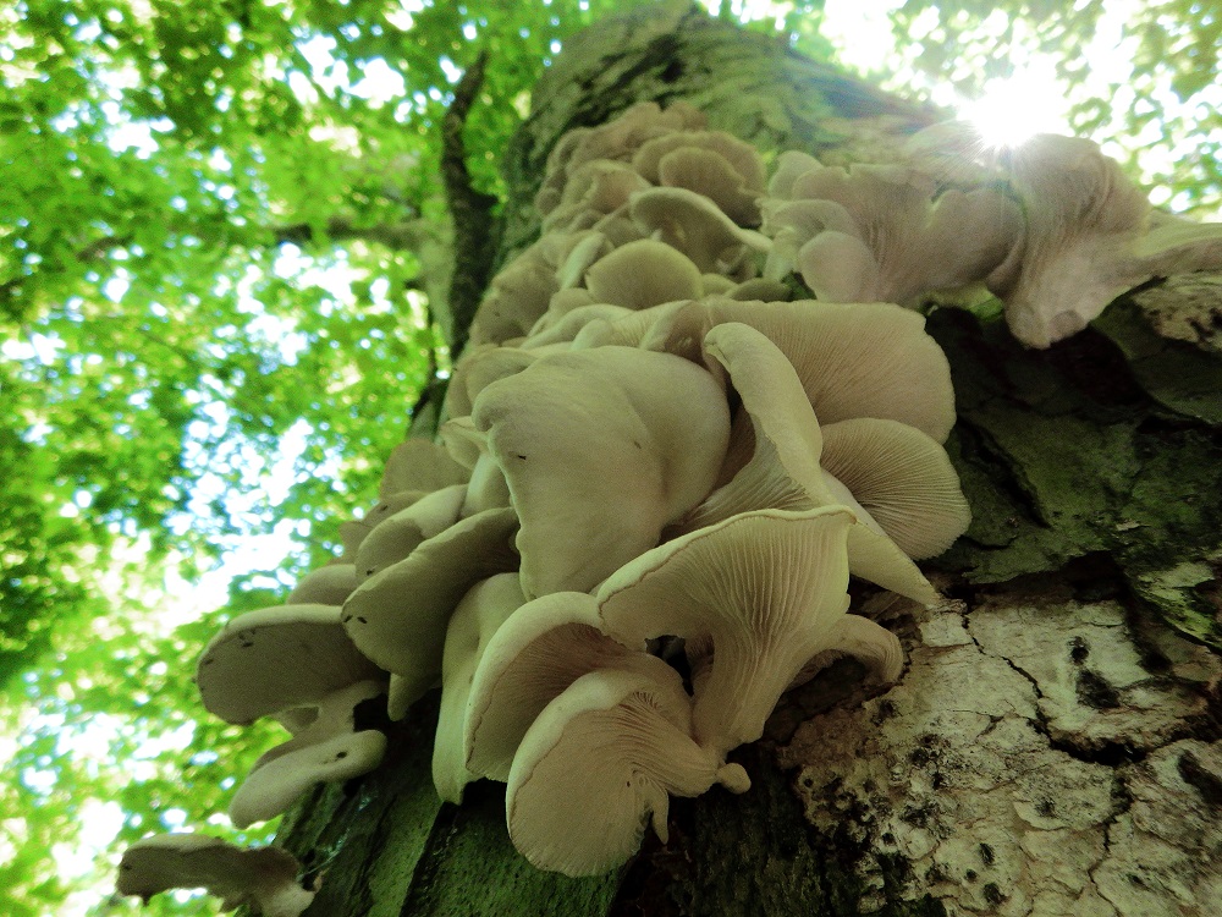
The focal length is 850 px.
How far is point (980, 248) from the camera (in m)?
0.365
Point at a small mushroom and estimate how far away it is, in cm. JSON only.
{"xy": [738, 609], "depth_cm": 25.4}
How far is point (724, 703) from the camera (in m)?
0.256
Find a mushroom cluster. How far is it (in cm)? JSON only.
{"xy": [653, 497], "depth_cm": 28.8}
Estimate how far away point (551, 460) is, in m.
0.271
